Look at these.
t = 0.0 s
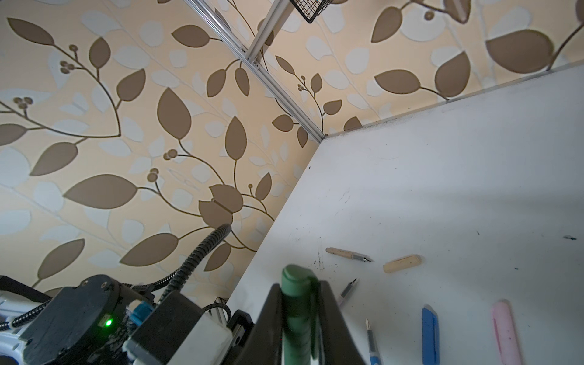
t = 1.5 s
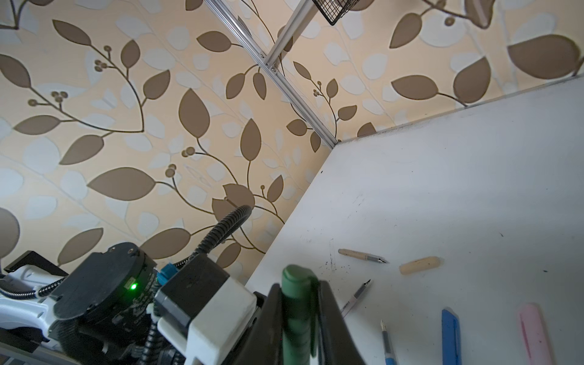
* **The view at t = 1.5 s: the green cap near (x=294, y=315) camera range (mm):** 80
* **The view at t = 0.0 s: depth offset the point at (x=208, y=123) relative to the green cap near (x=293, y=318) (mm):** 649
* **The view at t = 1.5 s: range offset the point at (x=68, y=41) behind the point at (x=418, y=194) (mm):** 143
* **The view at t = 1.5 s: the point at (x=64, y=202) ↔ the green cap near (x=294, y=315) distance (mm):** 791
